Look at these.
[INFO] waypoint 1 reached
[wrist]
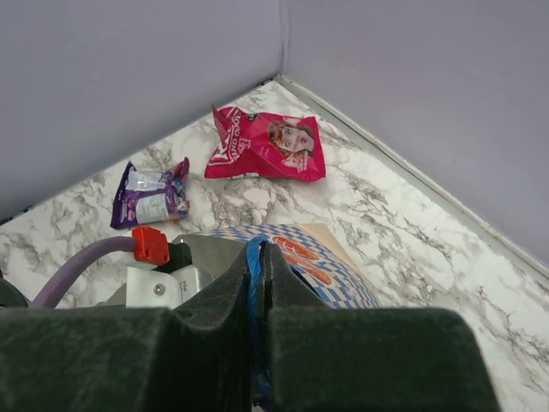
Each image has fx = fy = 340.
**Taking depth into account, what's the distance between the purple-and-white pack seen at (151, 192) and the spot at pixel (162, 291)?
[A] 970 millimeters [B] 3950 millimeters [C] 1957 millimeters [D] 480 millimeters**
D

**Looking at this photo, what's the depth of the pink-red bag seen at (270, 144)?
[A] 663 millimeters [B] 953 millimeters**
A

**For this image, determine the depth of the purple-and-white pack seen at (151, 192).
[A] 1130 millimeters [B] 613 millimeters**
B

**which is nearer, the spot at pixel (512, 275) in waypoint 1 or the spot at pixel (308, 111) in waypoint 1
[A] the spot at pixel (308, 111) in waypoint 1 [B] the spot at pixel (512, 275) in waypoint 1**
B

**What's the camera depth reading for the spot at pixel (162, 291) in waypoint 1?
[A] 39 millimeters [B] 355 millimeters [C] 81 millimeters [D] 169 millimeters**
D

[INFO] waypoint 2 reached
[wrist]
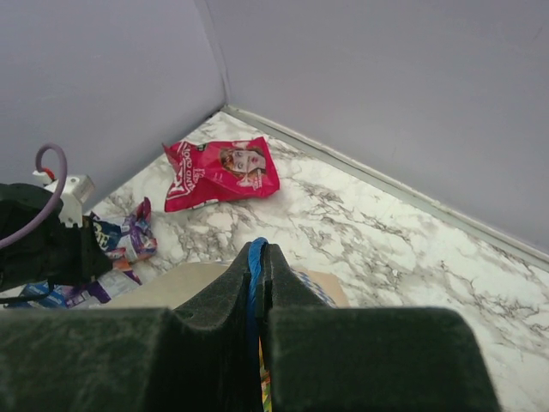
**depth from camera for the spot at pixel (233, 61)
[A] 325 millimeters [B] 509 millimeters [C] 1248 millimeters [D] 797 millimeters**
D

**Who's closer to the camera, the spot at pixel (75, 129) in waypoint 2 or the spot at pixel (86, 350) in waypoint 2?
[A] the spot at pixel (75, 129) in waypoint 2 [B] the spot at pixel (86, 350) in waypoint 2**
B

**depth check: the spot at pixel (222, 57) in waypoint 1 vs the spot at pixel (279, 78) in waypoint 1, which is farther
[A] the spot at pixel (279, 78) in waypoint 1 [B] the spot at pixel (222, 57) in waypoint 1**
A

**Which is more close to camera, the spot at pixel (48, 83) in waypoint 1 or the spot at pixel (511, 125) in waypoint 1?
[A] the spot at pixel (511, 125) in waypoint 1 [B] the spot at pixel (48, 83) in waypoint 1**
A

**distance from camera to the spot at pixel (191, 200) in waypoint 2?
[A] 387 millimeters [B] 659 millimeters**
B

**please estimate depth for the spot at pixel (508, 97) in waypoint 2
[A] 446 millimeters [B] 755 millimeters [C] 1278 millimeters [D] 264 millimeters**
A

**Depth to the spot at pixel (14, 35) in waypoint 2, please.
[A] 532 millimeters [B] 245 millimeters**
A

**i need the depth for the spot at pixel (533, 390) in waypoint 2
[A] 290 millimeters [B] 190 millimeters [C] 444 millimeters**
C

